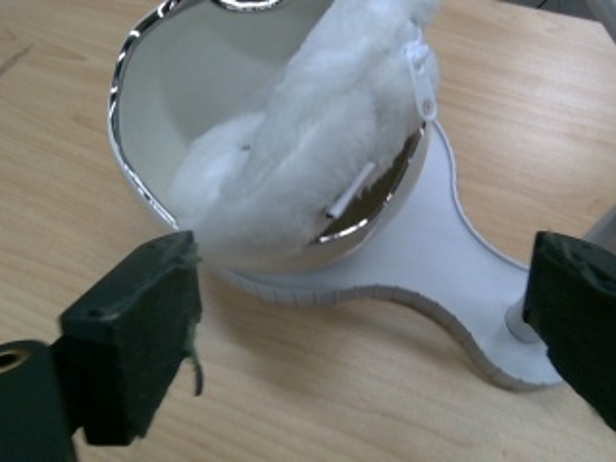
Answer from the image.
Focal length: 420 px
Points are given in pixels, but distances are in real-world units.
A straight line from point (445, 389) to point (4, 210) would be 27.4 cm long.
A straight line from point (364, 362) to point (260, 66) would be 14.7 cm long.
A straight line from point (168, 401) to point (597, 272) would be 18.9 cm long.
Point (445, 389) appears at a camera distance of 19.4 cm.
The camera's distance to point (597, 272) comes out to 7.1 cm.
Point (168, 401) appears at a camera distance of 20.0 cm.
Judging by eye, point (260, 66) is 18.7 cm from the camera.
